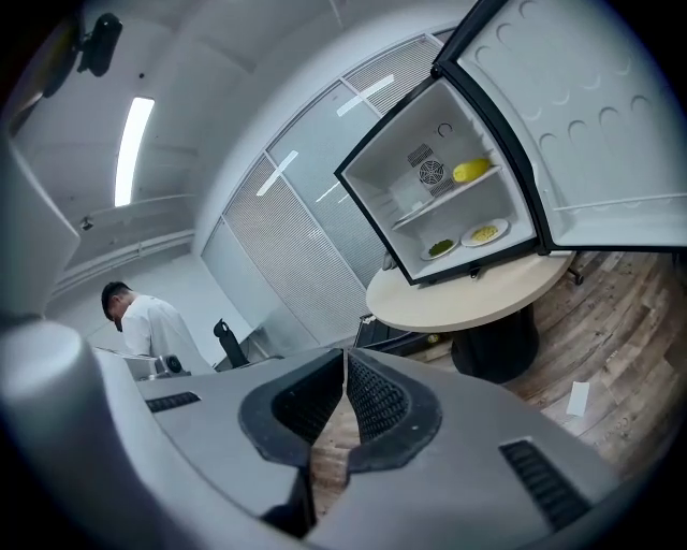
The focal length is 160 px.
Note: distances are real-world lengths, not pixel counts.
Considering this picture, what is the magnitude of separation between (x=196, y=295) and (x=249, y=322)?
3.432 ft

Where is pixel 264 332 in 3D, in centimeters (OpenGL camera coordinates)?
(-141.8, -110.2, -260.8)

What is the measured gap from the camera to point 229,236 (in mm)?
2093

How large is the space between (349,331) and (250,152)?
2.534 m

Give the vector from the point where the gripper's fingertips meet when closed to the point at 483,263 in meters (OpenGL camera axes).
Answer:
(0.378, 0.071, -0.251)

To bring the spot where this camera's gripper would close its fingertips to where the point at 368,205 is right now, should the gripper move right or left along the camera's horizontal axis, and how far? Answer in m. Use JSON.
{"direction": "right", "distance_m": 0.081}

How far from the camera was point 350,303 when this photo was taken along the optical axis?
186.4cm

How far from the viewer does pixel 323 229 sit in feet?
5.405

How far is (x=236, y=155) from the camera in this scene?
156.9cm

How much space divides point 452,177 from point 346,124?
1334mm

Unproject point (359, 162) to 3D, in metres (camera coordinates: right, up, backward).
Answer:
(0.043, 0.320, -0.432)

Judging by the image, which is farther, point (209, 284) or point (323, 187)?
point (209, 284)

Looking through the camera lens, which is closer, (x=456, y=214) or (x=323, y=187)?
(x=456, y=214)

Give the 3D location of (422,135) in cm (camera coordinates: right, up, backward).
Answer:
(26.0, 45.0, -42.1)

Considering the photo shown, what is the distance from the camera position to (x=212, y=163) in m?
1.695

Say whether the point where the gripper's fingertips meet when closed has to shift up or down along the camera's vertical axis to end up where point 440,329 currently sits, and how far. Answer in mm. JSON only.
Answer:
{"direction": "down", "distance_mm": 85}

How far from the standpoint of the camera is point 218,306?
94.19 inches

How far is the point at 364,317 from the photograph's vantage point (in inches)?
66.64

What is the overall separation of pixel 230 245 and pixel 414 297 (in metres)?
2.590

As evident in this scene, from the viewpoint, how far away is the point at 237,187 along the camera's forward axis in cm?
173.9

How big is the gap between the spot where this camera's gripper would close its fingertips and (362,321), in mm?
1626

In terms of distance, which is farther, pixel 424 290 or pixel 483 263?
pixel 424 290

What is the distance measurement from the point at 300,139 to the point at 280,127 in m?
0.295

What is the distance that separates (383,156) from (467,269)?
0.446 m

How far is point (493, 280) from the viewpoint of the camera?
31.6cm

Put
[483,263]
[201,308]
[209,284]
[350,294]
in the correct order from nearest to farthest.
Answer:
[483,263] → [350,294] → [201,308] → [209,284]

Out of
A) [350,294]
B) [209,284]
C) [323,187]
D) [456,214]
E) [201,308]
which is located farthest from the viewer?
[209,284]
